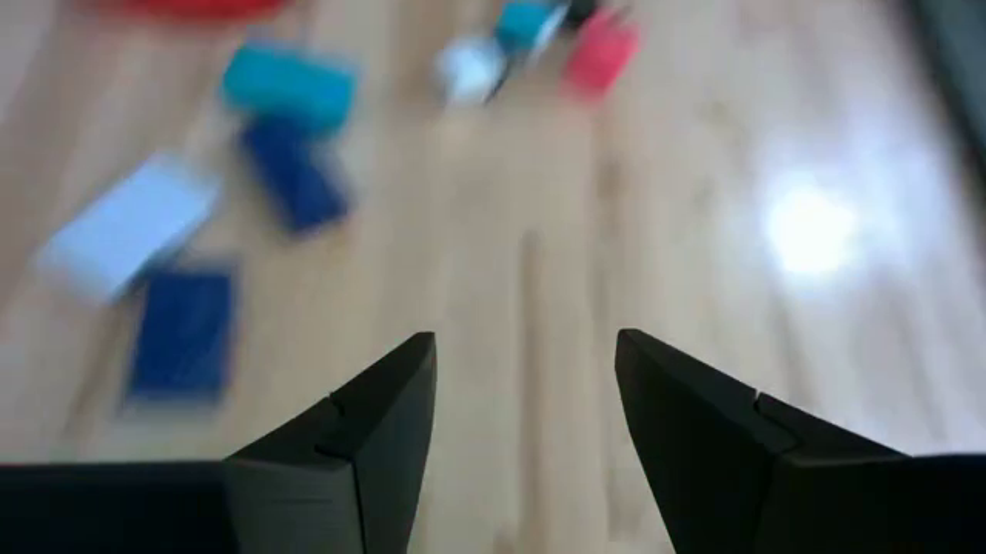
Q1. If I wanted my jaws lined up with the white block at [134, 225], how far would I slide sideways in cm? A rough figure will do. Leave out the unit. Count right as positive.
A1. -17

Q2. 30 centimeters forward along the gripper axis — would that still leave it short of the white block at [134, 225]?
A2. no

